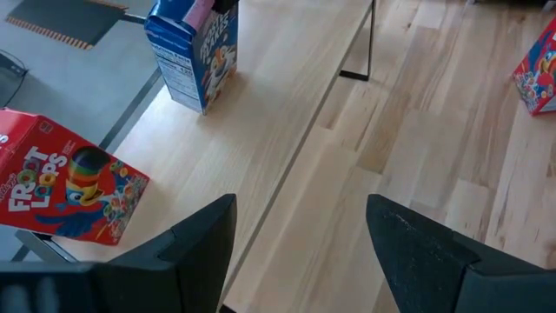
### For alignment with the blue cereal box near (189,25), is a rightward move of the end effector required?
nope

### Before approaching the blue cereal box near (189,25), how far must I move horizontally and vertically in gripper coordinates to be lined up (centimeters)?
The gripper should go 7.7 centimeters to the left and 7.7 centimeters up.

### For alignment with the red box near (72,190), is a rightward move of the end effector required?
nope

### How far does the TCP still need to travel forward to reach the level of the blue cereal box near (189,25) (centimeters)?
That'd be 13.0 centimeters.

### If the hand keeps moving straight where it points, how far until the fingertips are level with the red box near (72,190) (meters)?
Close to 0.098 meters.

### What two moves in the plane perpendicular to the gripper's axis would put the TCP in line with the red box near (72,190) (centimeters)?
To center the red box near (72,190) on the tool axis, the gripper moves 17.1 centimeters to the left and 4.2 centimeters down.

